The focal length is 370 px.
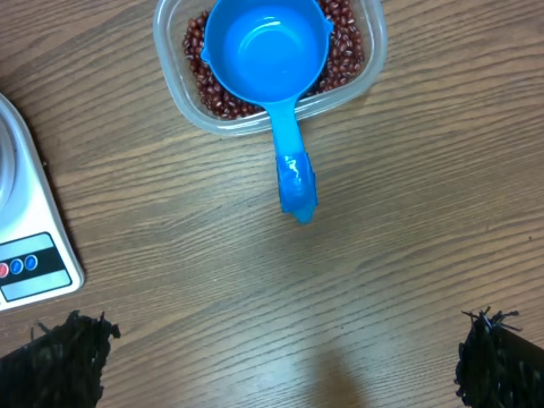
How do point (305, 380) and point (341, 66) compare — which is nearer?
point (341, 66)

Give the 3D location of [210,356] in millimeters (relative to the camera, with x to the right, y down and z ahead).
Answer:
(-61, 153, 372)

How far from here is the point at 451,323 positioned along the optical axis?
354 millimetres

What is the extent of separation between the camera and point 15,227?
33.9cm

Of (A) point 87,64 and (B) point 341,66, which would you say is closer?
(B) point 341,66

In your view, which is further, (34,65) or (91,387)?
(34,65)

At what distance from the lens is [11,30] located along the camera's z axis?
0.336 m

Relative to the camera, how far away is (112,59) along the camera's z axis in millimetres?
335

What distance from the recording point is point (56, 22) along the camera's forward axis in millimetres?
333

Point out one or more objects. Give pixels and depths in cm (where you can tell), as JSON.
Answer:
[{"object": "clear plastic tub", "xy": [166, 51]}, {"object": "blue plastic scoop", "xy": [268, 51], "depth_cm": 29.3}]

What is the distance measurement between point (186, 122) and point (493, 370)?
0.309 metres

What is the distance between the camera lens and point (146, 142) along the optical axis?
0.344m

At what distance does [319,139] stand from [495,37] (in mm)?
181

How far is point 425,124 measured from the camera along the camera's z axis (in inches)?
12.96

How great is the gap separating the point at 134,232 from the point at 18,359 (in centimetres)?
30.0

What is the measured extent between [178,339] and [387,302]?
0.689ft

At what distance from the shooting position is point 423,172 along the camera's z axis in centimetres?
33.5

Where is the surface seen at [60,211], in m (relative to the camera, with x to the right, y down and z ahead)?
(-0.201, 0.007, 0.358)
